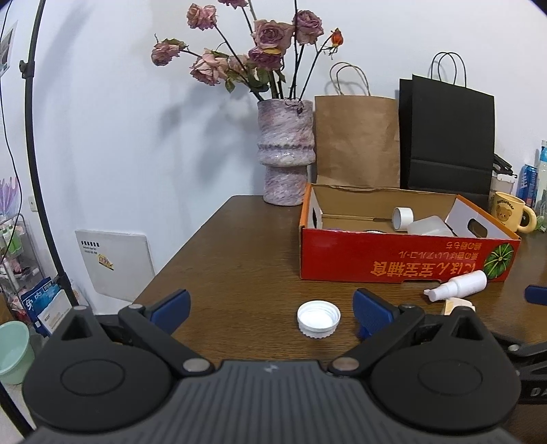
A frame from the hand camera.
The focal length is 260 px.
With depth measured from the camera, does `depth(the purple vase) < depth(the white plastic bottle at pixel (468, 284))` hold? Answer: No
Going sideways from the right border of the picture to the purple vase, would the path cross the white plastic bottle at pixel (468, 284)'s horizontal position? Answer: Yes
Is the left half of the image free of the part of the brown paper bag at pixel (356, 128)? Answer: Yes
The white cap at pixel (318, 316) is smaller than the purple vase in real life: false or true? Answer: True
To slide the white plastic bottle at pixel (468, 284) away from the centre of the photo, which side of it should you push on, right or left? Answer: Left
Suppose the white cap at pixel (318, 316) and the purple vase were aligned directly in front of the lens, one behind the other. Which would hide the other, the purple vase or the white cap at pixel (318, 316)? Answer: The white cap
